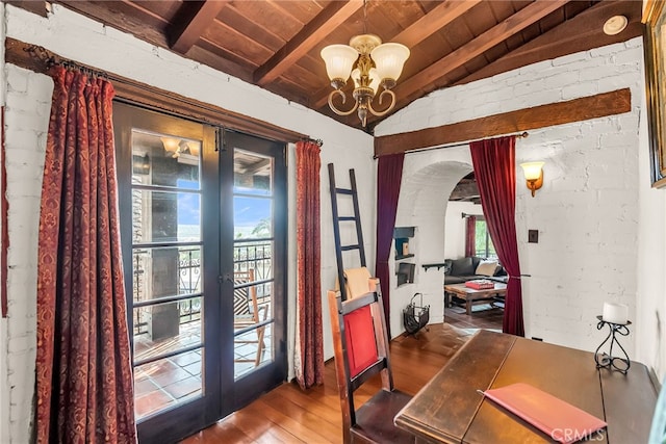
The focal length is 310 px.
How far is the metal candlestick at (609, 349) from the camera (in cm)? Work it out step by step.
Edges: (628, 320), (623, 374)
Actual span ≈ 24.8 cm
Span in the image = √((628 - 623)² + (374 - 320)²) = 54 px
Distance = focal length × actual span / span in the image = 310 × 24.8 / 54 = 142.4 cm
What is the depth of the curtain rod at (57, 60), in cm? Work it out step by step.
Edges: (27, 47), (108, 79)
Actual span ≈ 39.6 cm
Span in the image = √((108 - 27)² + (79 - 47)²) = 87 px
Distance = focal length × actual span / span in the image = 310 × 39.6 / 87 = 141.1 cm
